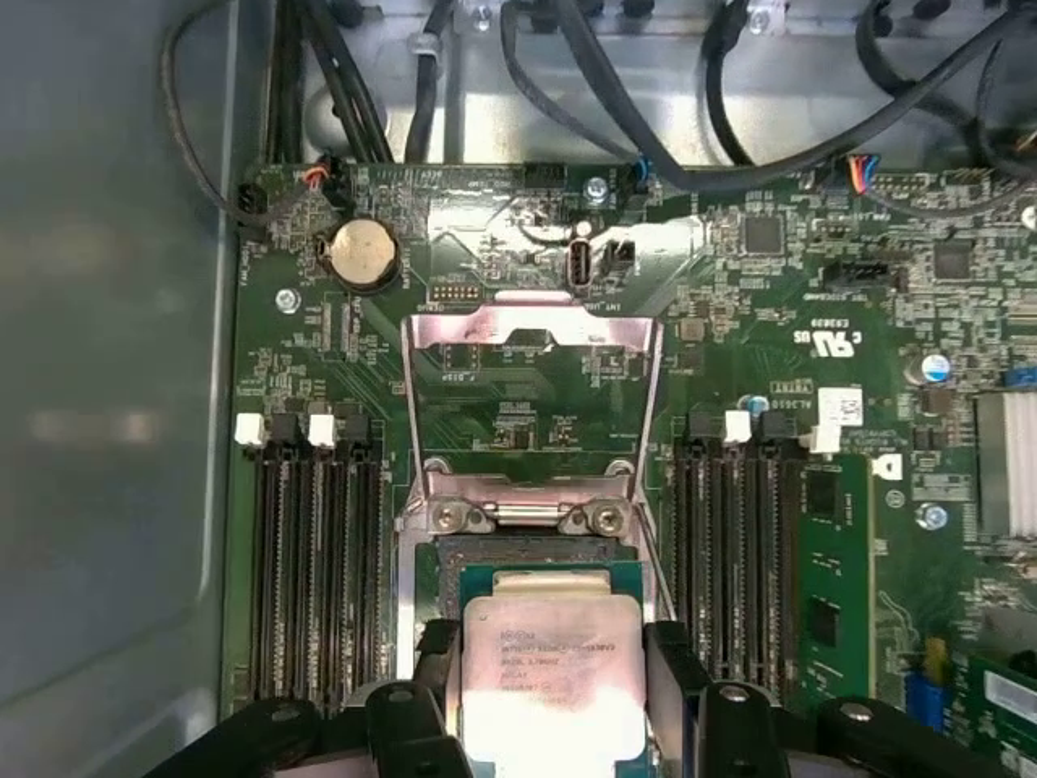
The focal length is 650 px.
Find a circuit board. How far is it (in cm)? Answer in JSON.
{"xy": [815, 312], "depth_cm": 19.5}
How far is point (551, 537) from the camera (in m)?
0.183
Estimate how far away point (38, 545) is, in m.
0.121
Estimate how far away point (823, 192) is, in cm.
19.8
